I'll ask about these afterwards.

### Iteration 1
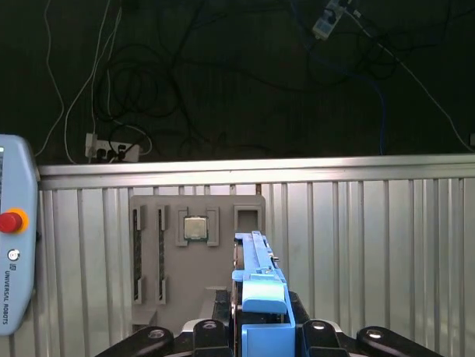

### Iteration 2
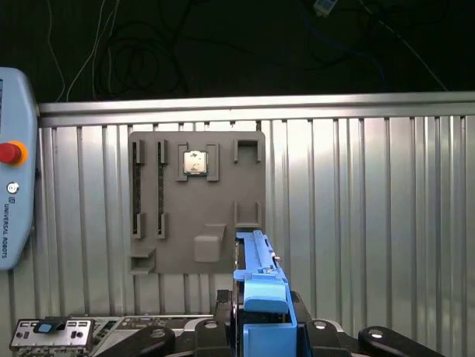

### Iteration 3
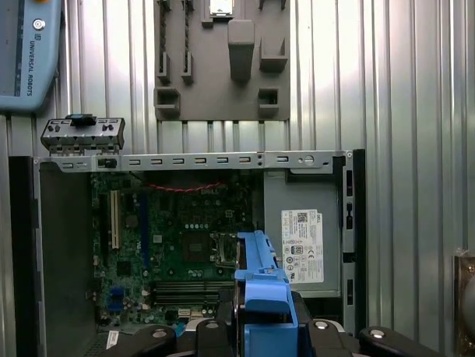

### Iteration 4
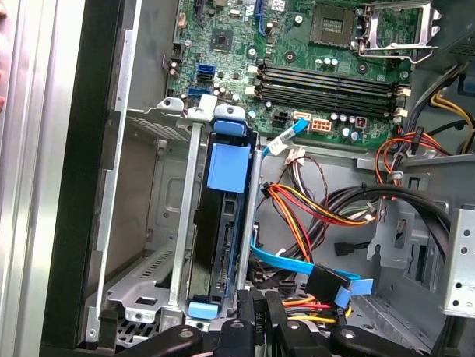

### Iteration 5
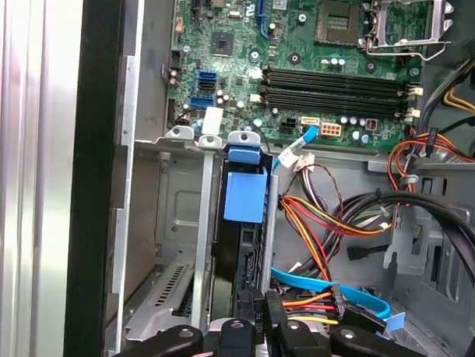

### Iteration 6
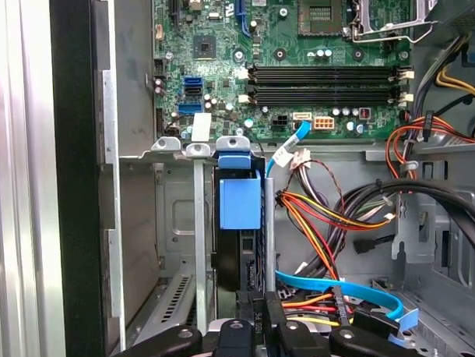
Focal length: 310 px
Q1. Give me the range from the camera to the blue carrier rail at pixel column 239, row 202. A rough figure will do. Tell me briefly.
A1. 160 mm from the camera.

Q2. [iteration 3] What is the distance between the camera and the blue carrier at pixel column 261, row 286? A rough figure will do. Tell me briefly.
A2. 126 mm.

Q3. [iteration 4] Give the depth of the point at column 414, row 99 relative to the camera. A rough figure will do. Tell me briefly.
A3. Depth: 322 mm.

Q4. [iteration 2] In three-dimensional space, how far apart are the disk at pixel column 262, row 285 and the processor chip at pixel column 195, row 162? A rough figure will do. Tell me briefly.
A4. About 347 mm, straight-line.

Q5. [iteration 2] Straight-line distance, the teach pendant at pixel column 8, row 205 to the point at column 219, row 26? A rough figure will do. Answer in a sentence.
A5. That's roughly 1127 mm.

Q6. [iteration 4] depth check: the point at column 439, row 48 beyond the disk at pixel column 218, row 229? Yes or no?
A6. yes

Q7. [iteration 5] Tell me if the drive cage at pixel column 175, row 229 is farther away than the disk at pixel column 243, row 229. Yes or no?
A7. yes

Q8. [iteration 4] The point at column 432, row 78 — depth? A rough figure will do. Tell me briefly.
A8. Roughly 323 mm from the viewpoint.

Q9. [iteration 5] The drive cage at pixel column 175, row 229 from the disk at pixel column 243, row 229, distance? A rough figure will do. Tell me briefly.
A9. Straight line: 167 mm.

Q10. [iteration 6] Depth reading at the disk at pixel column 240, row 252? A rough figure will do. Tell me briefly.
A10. Estimated at 165 mm.

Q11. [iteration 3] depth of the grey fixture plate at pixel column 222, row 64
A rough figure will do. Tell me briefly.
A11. Roughly 475 mm.

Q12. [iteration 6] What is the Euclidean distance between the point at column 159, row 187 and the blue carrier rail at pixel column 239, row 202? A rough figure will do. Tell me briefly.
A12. About 174 mm, straight-line.

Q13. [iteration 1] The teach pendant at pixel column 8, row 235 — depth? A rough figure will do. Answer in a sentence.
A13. The depth is 447 mm.

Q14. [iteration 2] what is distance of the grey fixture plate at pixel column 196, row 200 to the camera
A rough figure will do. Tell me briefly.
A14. 471 mm or so.

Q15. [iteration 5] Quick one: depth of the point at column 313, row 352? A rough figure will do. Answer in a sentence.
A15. I'd estimate 87 mm.

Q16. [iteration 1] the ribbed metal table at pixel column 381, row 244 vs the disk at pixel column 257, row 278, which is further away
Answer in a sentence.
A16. It's the ribbed metal table.

